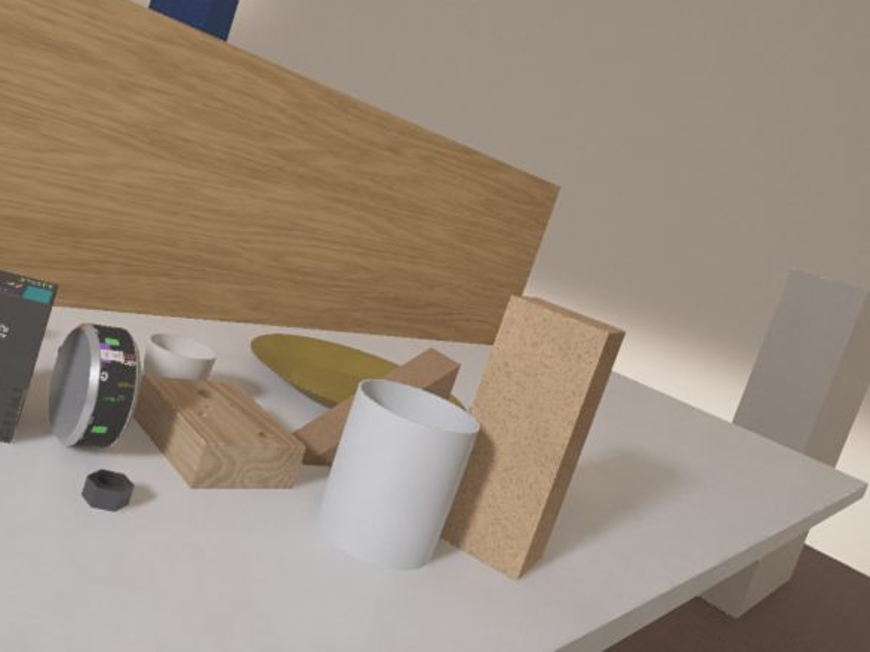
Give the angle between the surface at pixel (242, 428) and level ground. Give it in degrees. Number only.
0
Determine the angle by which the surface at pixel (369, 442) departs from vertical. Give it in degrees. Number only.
0
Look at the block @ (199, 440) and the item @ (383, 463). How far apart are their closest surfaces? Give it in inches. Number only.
1
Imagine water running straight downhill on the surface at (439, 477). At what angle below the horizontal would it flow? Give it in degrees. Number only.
89
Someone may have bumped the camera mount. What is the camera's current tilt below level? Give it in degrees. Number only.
9
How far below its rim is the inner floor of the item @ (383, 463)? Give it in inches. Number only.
4
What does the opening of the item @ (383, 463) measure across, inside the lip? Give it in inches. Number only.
3
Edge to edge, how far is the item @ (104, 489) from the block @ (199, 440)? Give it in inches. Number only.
2
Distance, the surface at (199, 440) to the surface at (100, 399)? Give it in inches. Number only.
3
